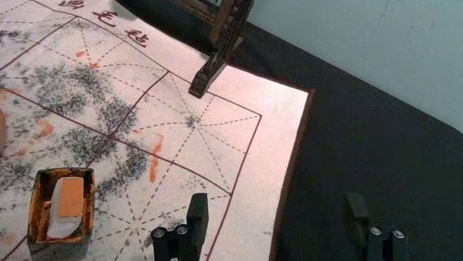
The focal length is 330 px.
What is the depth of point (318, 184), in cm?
29.1
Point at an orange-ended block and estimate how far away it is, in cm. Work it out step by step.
Position in the image: (71, 190)
Edges: (70, 215), (72, 178)
Span in the image = √((72 − 70)² + (215 − 178)²) = 37 px
True span ≈ 1.9 cm
Distance from the camera = focal length × true span / span in the image = 330 × 1.9 / 37 = 16.9 cm
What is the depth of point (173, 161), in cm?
24.3
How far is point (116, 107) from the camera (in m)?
0.256
